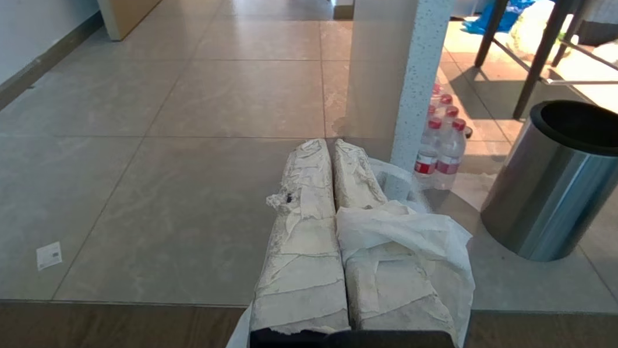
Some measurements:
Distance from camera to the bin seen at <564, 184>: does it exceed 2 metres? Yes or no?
no
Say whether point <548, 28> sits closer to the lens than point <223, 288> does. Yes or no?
no
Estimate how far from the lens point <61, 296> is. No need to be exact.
approx. 0.80 metres
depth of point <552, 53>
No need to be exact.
approx. 1.73 metres
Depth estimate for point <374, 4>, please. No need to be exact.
approx. 0.70 metres
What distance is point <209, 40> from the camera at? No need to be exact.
approx. 1.92 metres
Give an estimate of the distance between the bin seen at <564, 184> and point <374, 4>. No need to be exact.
approx. 0.53 metres
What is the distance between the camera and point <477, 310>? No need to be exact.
approx. 0.82 metres
